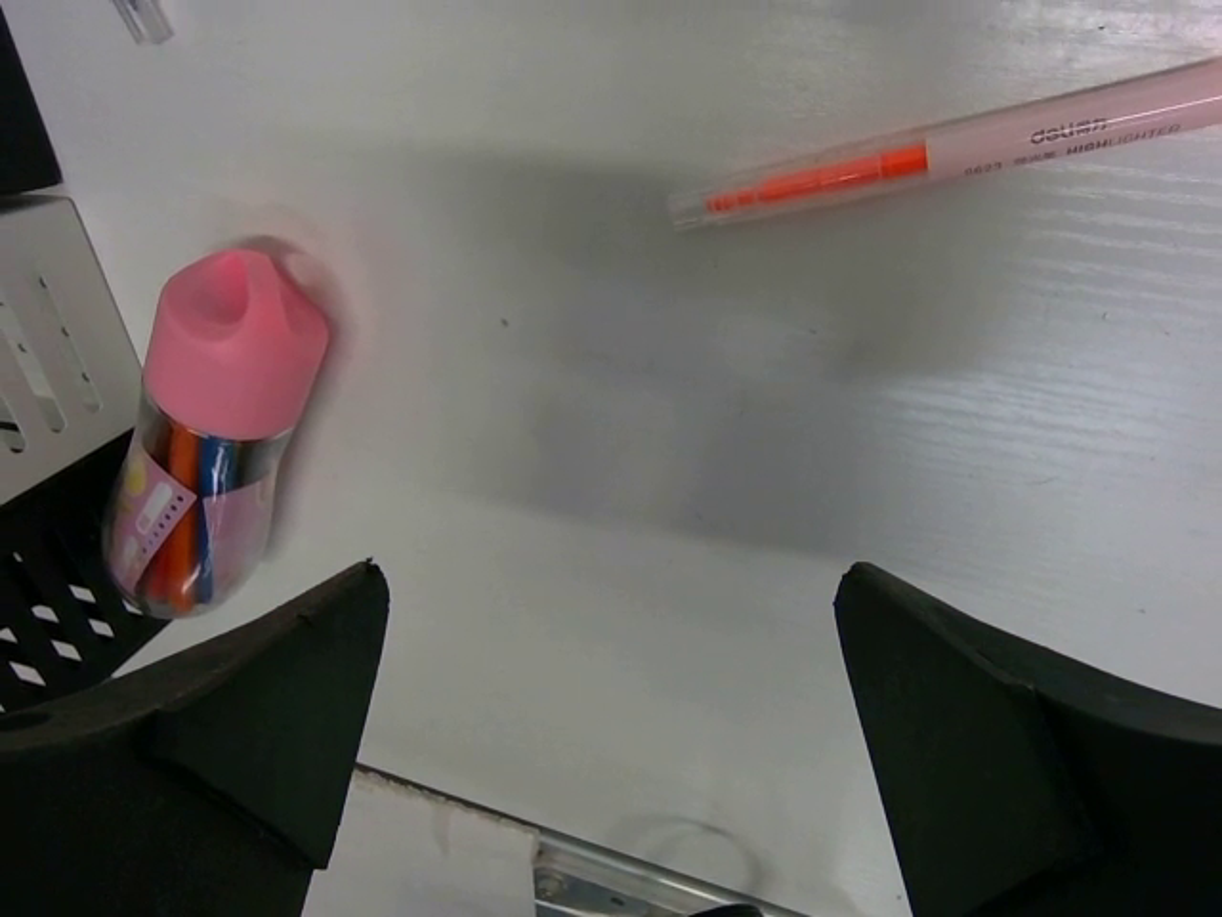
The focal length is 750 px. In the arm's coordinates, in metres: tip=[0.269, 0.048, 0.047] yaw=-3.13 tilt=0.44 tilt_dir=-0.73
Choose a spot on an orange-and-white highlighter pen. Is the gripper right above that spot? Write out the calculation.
Orange-and-white highlighter pen: pixel (1177, 100)
Where the gripper would land: (690, 428)
Offset right in the picture ≈ 0.085 m
Offset up in the picture ≈ 0.083 m
Picture right, in the arm's axes = (cos(yaw), sin(yaw)) = (cos(-3.13), sin(-3.13)) = (-1.000, -0.012)
Picture up, in the arm's axes = (-sin(yaw), cos(yaw)) = (0.012, -1.000)
Move = offset right × picture right + offset up × picture up = 0.085 × (-1.000, -0.012) + 0.083 × (0.012, -1.000) = (-0.084, -0.084) m
New position = tip + move = (0.269, 0.048) + (-0.084, -0.084) = (0.185, -0.036) m
Distance to move = √((-0.084)² + (-0.084)²) = 0.119 m
Lined up (within 0.02 m)? 0.119 ≥ 0.02, so no
